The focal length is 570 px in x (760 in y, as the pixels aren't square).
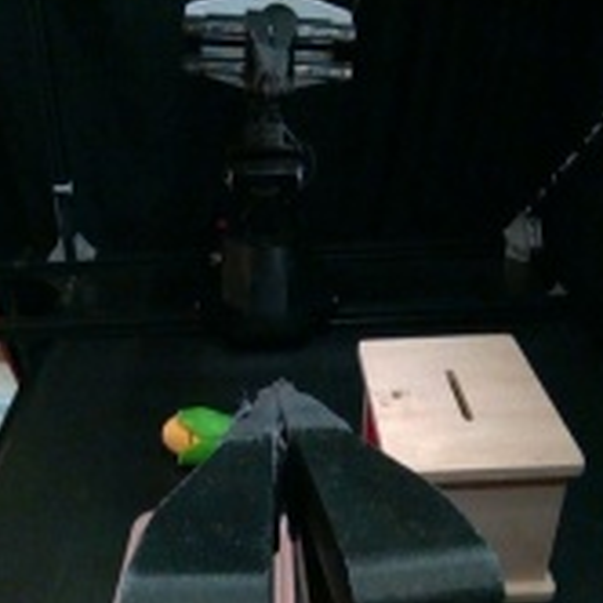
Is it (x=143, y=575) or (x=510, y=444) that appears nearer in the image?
(x=143, y=575)

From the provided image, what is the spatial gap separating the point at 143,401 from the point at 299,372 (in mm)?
197

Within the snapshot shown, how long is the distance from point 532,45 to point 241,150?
0.469 metres

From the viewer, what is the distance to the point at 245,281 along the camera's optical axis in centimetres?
75.0

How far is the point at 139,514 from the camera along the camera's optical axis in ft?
1.740

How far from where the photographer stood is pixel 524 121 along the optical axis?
3.048 feet

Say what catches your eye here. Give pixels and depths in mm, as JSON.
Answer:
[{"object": "drawer", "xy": [477, 434], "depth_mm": 450}]

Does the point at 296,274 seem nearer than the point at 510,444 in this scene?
No

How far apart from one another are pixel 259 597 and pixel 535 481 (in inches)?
16.31

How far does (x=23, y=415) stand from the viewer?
640 millimetres

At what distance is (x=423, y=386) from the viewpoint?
0.496 meters

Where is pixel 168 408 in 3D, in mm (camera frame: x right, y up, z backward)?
(-157, -95, -662)

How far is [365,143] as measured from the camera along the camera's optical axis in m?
0.922

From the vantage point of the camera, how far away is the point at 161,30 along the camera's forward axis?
83.7cm

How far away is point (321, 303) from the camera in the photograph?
2.567 ft

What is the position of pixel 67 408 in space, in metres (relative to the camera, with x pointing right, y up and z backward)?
(-0.280, -0.096, -0.656)

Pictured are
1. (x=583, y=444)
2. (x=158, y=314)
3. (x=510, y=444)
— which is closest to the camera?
(x=510, y=444)

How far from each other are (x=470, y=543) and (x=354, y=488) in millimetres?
20
